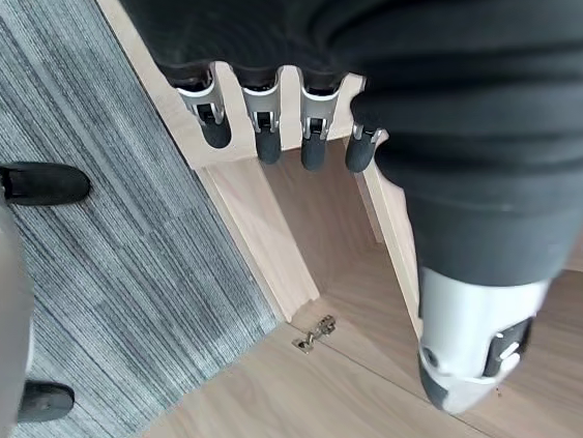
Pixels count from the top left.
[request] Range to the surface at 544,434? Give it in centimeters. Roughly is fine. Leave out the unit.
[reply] 37
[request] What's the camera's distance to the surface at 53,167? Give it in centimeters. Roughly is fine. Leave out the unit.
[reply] 52
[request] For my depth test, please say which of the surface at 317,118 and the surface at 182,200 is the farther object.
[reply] surface at 182,200
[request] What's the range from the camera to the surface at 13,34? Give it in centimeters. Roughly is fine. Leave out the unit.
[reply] 49
